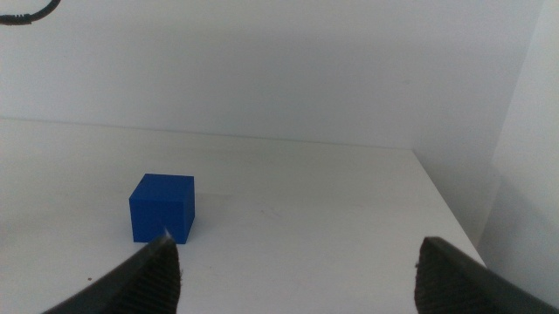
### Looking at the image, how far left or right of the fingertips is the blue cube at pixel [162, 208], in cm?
Left: 11.6 cm

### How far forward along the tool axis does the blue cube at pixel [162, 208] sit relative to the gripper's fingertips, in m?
Approximately 0.230 m

